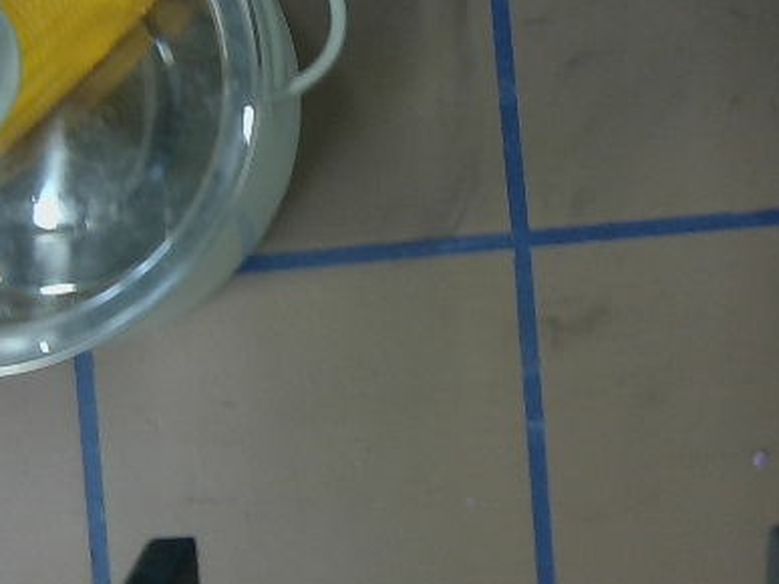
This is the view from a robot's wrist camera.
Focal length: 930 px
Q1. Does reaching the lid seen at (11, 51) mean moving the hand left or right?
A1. Left for the lid seen at (11, 51).

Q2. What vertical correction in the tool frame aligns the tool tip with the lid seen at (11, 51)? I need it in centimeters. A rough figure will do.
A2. It's 10 cm up in the gripper's frame.

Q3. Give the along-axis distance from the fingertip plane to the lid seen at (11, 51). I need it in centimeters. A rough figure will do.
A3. Close to 19 cm.

